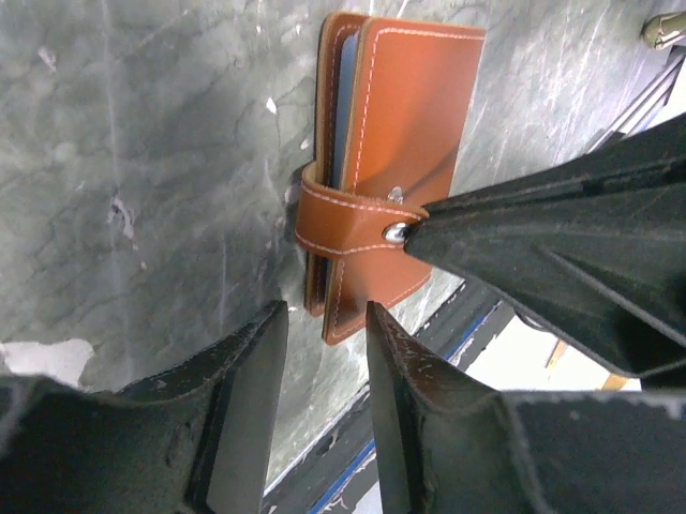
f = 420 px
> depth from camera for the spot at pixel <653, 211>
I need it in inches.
3.6 in
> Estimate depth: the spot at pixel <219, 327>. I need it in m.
0.135 m
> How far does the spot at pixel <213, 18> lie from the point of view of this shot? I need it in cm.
9.5 cm
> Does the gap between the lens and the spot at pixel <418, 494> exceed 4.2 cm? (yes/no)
yes
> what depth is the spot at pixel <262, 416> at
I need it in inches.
4.2 in
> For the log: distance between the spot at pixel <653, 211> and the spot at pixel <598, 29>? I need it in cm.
24.5 cm
